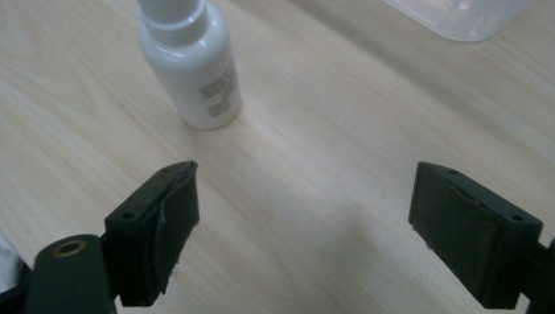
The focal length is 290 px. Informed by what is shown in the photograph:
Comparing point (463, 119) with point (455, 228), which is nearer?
point (455, 228)

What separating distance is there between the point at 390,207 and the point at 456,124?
2.22 inches

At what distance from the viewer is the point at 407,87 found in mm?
149

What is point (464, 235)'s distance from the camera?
73 mm

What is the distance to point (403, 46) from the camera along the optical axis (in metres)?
0.156

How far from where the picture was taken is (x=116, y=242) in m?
0.061

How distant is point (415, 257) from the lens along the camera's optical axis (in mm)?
126

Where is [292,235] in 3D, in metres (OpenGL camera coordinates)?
(0.007, -0.035, -0.127)

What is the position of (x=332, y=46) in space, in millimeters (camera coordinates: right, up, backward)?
(30, 60, -155)

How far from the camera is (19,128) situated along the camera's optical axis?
5.47 inches

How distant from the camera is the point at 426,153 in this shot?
13.9cm

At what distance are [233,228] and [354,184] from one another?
5.9cm

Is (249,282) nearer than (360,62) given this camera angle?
Yes

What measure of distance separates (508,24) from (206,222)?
0.644 feet

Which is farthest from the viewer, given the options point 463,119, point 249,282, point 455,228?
point 463,119

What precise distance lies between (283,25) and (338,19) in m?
0.032

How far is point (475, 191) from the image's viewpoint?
0.238 feet

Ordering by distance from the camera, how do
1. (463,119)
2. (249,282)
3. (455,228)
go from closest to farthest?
(455,228) → (249,282) → (463,119)

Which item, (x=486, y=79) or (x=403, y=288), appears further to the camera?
(x=486, y=79)

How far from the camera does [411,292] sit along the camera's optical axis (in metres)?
0.122

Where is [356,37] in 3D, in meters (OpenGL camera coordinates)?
(0.043, 0.066, -0.157)

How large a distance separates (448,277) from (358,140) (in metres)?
0.072

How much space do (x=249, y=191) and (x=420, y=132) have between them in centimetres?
8.9
